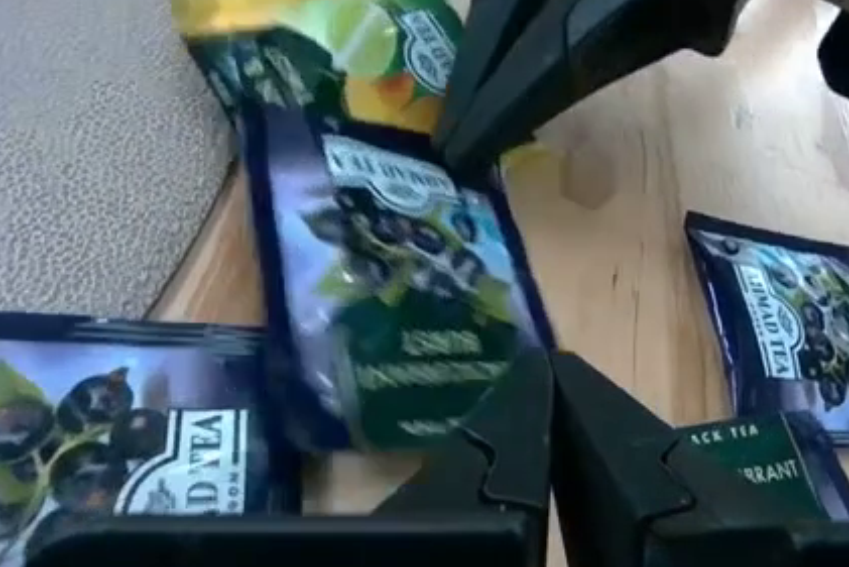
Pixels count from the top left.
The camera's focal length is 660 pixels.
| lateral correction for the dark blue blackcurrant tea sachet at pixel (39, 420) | Left. |
